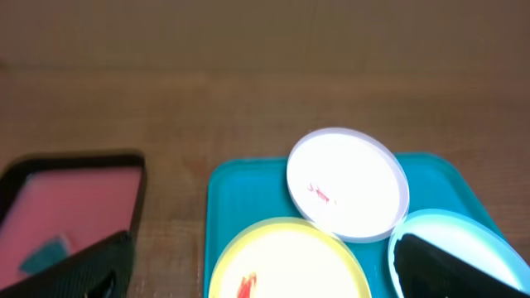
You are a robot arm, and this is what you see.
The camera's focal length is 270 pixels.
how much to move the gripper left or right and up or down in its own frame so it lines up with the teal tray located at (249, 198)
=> 0.9 in left; 6.7 in down
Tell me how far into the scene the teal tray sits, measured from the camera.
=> 15.9 in
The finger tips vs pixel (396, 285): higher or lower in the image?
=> higher
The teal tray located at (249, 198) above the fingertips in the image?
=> yes
